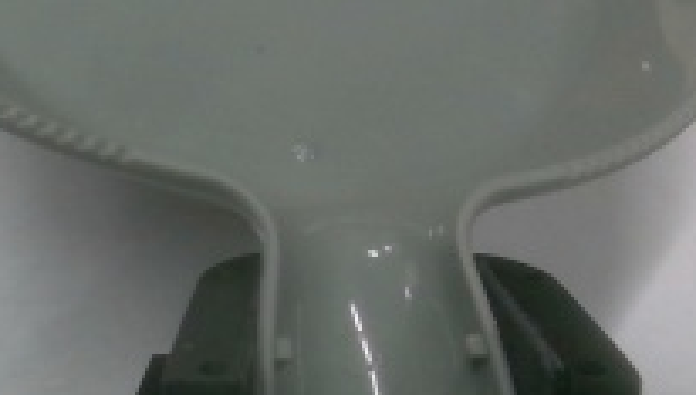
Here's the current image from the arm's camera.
Input: Please report the distance between the lens and the point at [609, 82]. (in centimetres) Round it.
Output: About 17cm.
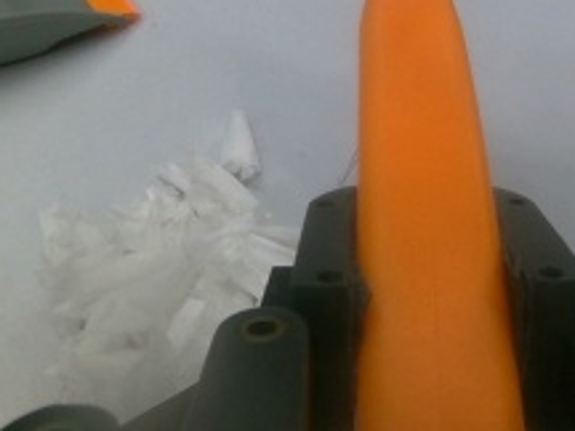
Input: Please report the distance between the lens and the point at [235, 75]. (in centimetres) Round it.
Output: About 23cm.
